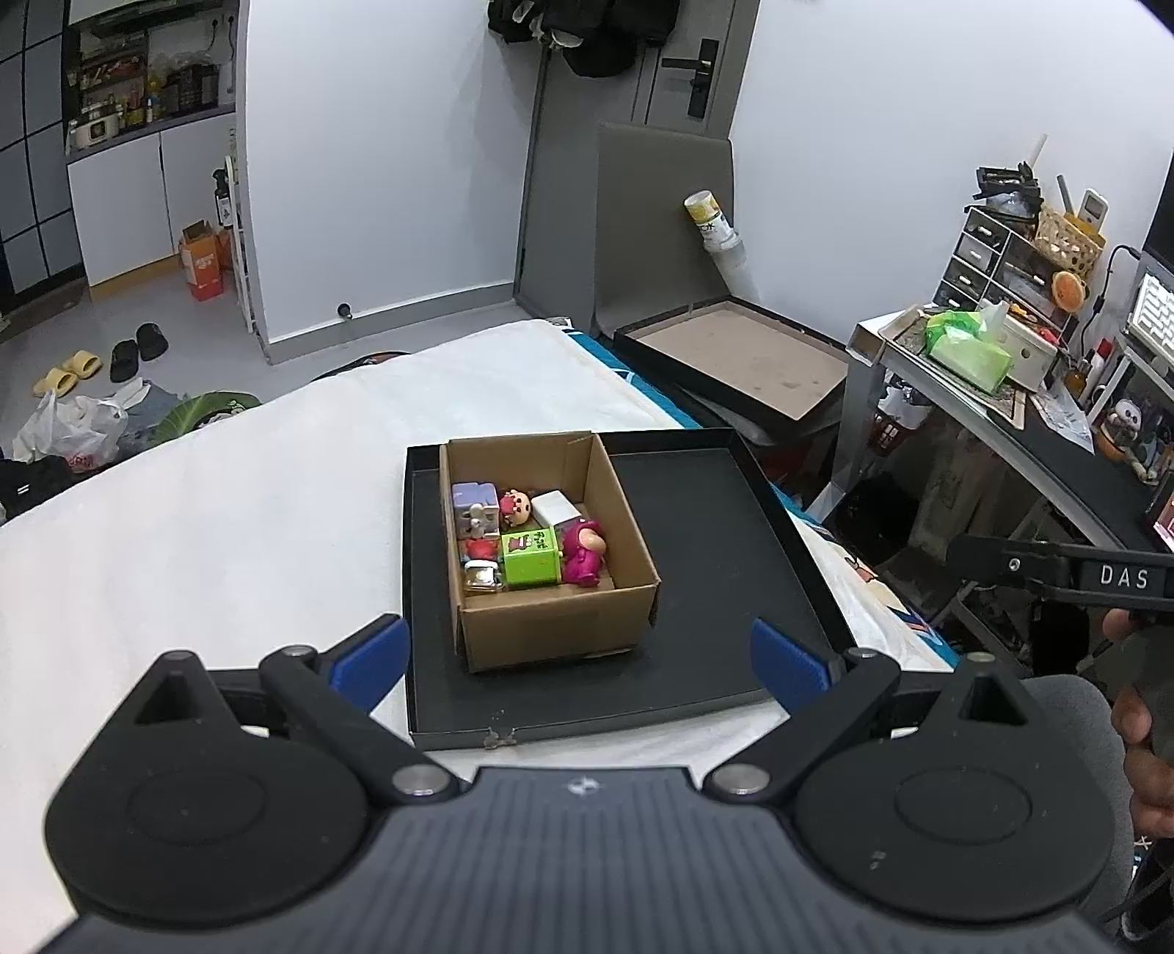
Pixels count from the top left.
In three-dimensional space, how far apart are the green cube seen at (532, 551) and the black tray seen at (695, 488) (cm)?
25.2 centimetres
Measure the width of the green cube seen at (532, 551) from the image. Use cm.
5.1 centimetres
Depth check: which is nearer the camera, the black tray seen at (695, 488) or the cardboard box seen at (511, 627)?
the cardboard box
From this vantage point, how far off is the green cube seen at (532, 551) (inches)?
19.1 inches
